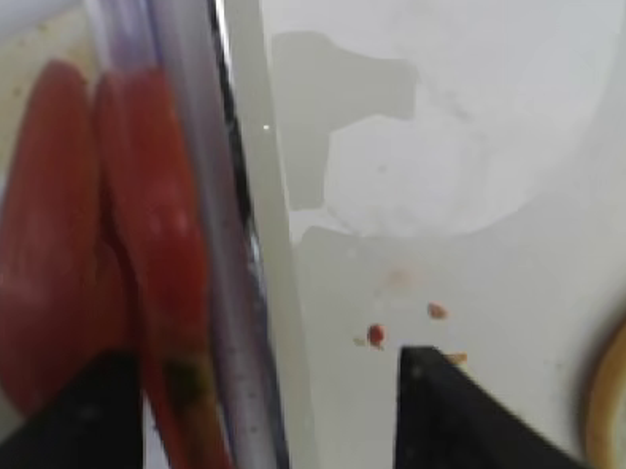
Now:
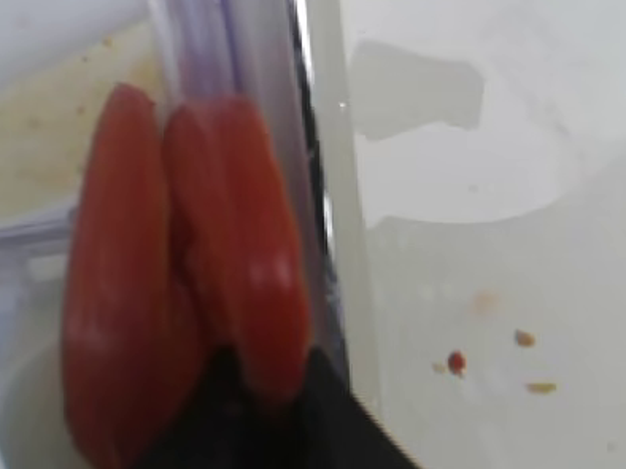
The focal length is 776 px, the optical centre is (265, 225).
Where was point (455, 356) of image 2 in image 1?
[374, 330]
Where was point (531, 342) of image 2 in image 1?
[444, 315]
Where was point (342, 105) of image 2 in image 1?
[261, 87]
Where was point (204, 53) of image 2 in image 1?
[133, 35]
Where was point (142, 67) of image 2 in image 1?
[76, 50]
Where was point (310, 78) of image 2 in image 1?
[227, 57]
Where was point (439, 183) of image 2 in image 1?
[353, 162]
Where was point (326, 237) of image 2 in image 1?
[251, 214]
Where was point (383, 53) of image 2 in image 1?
[298, 40]
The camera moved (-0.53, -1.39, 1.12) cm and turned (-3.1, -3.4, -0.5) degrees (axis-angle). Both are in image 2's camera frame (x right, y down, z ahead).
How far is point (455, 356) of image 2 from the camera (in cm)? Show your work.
Match in image 1: (374, 330)
Lens distortion: small
With the camera's turn undone = (374, 330) rotated by (3.1, 3.4, 0.5) degrees = (420, 289)
Parallax in y = 289 − 356 = -67 px
Pixels from centre = 289 − 225 = 64 px
Depth = (focal length × move down − pixels from centre × move ahead) / parallax = (776 × (-1.39) − 64 × 1.12) / (-67) = (-1078.64 − 71.68) / (-67) = -1150.32 / (-67) = 17.2 cm
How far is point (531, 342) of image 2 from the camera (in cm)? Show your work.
Match in image 1: (444, 315)
Lens distortion: small
With the camera's turn undone = (444, 315) rotated by (3.1, 3.4, 0.5) degrees = (492, 276)
Parallax in y = 276 − 342 = -66 px
Pixels from centre = 276 − 225 = 51 px
Depth = (focal length × move down − pixels from centre × move ahead) / parallax = (776 × (-1.39) − 51 × 1.12) / (-66) = (-1078.64 − 57.12) / (-66) = -1135.76 / (-66) = 17.2 cm
